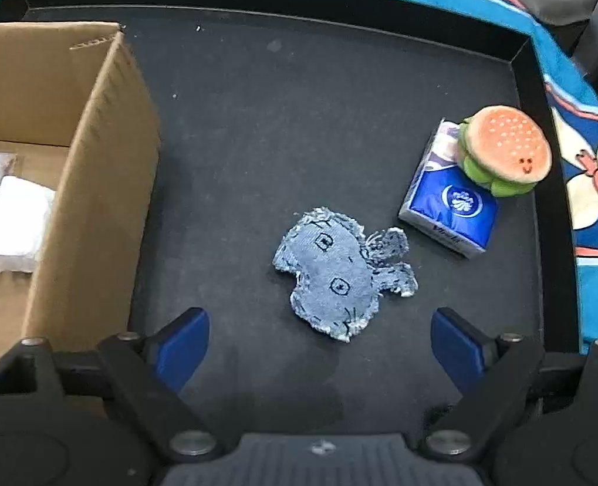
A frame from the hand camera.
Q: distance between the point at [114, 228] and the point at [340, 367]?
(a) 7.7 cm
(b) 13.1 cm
(b) 13.1 cm
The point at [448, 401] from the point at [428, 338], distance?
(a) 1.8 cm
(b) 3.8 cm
(b) 3.8 cm
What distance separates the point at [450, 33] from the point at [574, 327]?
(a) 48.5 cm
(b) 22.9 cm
(b) 22.9 cm
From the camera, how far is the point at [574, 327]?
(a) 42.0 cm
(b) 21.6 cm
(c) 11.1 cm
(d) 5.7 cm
(b) 21.6 cm
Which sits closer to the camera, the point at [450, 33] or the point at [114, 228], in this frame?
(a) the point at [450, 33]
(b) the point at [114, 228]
(b) the point at [114, 228]
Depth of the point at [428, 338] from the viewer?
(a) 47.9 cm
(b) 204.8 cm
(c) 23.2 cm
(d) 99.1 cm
(c) 23.2 cm
